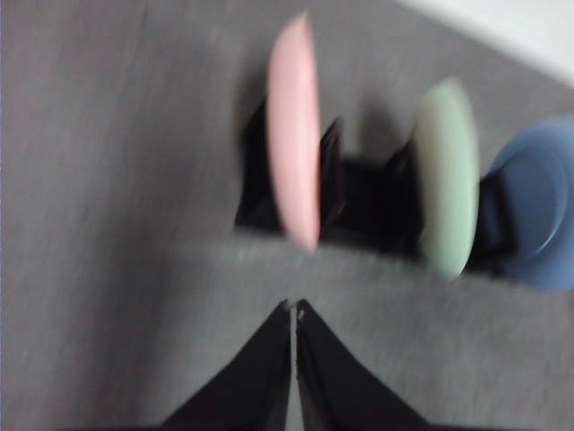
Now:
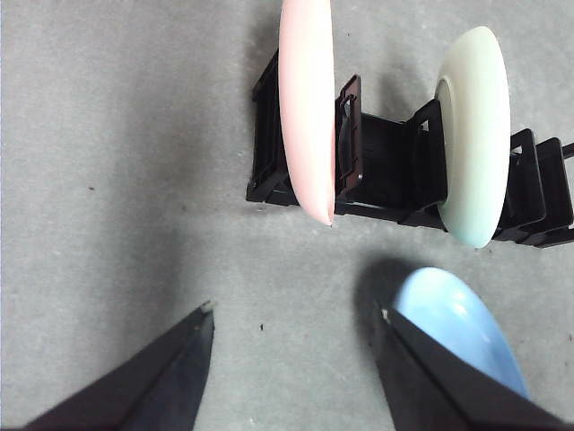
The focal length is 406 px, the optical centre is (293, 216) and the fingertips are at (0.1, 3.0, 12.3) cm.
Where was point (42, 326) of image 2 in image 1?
[31, 336]
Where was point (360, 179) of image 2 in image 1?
[342, 212]
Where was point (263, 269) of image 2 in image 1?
[249, 291]
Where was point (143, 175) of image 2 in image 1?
[137, 201]
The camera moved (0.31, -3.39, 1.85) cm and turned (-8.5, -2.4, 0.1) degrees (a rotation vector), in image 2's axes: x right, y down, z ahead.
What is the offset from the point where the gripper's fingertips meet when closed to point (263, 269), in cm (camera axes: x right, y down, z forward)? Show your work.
In image 1: (249, 291)
Lens distortion: small
Without the rotation = (249, 291) rotated by (8.5, 2.4, -0.1) degrees = (267, 230)
Parallax in y = 230 - 269 = -39 px
Pixels from centre = 230 - 216 = 14 px
Depth = (focal length × move down - pixels from centre × move ahead) / parallax = (406 × (-3.39) - 14 × 1.85) / (-39) = (-1376.34 - 25.9) / (-39) = -1402.24 / (-39) = 36.0 cm
Right of the camera = (x - centre x) × depth / focal length = (263 - 293) × 36.0 / 406 = -2.7 cm
Down from the camera = (y - centre y) × depth / focal length = (269 - 216) × 36.0 / 406 = 4.7 cm
Offset = (right, down, depth) - fingertips = (-2.7, 4.7, 36.0) - (0.1, 3.0, 12.3) = (-2.8, 1.7, 23.7) cm
Between the fingers? no
